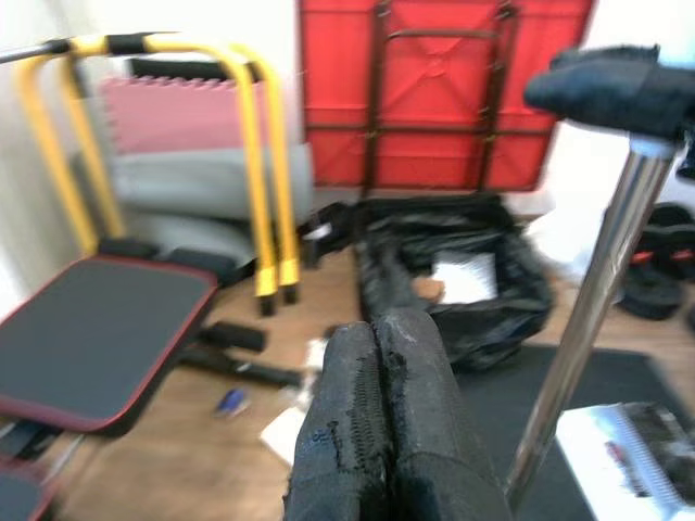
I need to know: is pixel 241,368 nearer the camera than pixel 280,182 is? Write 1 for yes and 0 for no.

1

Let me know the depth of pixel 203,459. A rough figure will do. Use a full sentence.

In this image, the depth of pixel 203,459 is roughly 913 millimetres.

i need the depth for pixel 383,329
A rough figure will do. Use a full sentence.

Relative to the camera, pixel 383,329 sits at a depth of 87 millimetres.

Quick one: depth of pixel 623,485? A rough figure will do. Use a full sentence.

In camera coordinates, pixel 623,485 has a depth of 846 millimetres.

